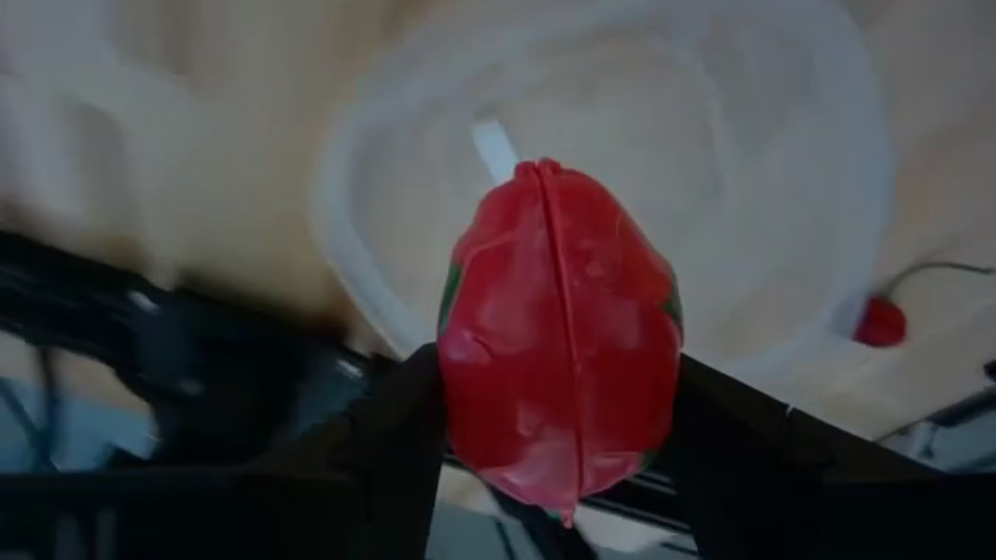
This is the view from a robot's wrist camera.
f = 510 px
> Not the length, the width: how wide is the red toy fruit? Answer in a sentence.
My estimate is 4.0 centimetres.
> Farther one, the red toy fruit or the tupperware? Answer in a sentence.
The tupperware is further away.
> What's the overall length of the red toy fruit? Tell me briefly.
5.8 centimetres or so.
